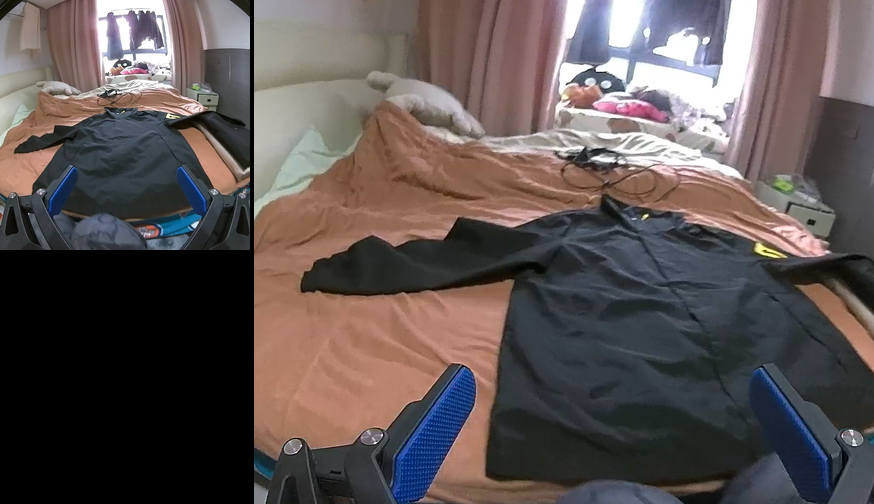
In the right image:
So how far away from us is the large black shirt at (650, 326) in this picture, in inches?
roughly 16.7 inches
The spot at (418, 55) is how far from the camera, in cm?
roughly 148.4 centimetres
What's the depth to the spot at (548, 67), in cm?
roughly 156.1 centimetres
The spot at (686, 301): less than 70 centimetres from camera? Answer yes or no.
yes
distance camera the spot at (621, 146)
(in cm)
roughly 146.6 centimetres
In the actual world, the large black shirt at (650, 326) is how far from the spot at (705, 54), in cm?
roughly 217.9 centimetres
